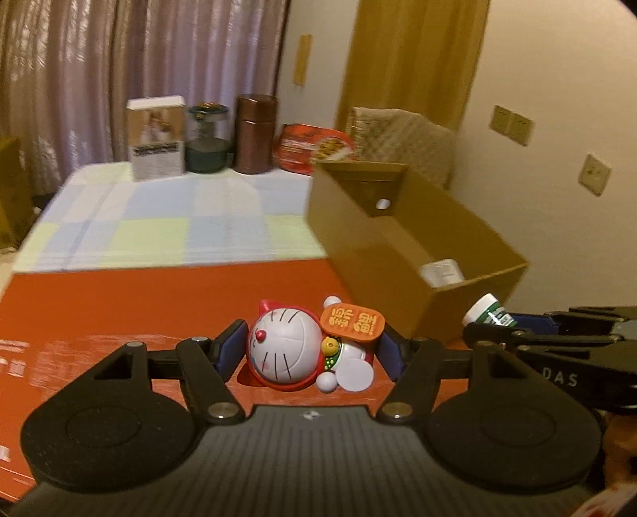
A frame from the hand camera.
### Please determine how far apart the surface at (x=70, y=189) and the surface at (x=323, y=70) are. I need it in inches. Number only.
32.8

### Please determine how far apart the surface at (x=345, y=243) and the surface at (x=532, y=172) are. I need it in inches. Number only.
28.3

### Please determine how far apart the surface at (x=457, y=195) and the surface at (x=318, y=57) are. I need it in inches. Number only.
28.3

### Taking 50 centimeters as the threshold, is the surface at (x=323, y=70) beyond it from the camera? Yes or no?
yes

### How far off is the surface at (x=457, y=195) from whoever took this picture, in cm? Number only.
102.0

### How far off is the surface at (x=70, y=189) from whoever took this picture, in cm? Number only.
54.0

